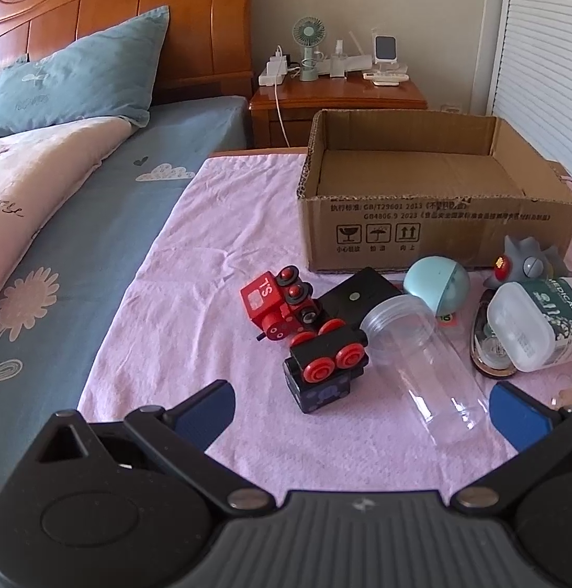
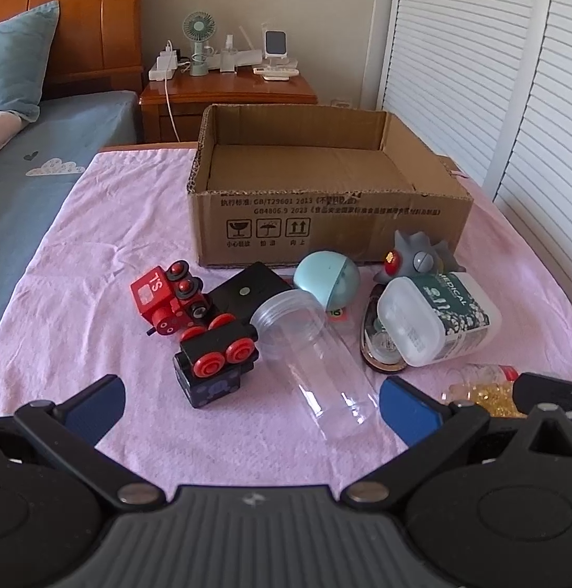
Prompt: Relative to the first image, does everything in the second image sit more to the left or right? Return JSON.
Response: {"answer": "left"}

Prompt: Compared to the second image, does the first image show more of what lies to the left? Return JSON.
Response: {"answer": "yes"}

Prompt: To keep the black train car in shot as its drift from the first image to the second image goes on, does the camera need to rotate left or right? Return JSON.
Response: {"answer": "left"}

